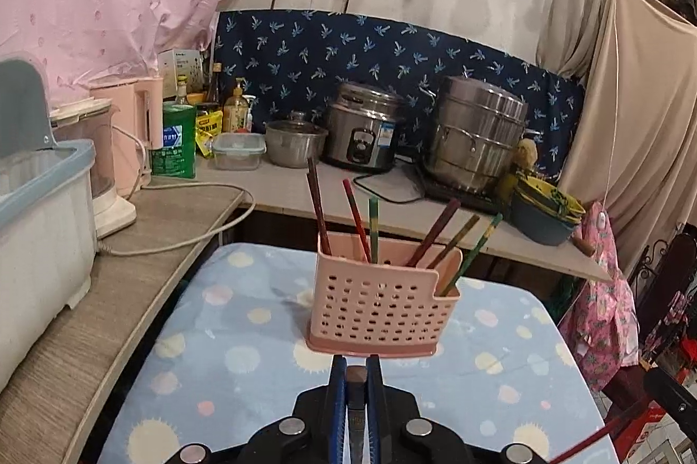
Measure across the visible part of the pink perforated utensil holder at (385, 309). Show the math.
True span ≈ 17.9 cm
Opposite edges: (314, 290), (454, 307)
Apparent span = √((454 − 314)² + (307 − 290)²) = 141 px
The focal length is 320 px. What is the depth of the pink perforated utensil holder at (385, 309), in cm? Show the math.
Depth = focal length × true span / apparent span = 320 × 17.9 / 141 = 40.6 cm
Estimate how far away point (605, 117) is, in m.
0.84
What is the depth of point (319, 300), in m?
0.38
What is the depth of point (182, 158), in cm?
64.3
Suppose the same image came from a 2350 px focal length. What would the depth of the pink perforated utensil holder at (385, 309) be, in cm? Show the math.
Depth = focal length × true span / apparent span = 2350 × 17.9 / 141 = 298.3 cm
